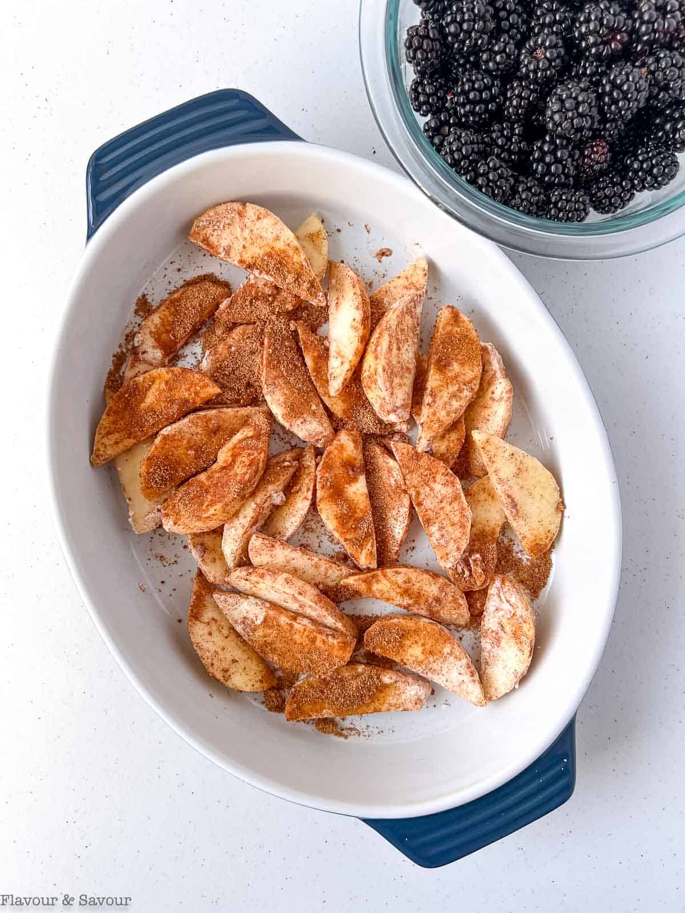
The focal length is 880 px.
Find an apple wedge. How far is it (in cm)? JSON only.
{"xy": [450, 374], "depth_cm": 40.6}
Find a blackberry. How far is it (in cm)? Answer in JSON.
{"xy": [572, 109], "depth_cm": 34.4}
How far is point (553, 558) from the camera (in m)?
0.432
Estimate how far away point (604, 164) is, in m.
0.361
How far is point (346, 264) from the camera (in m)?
0.432
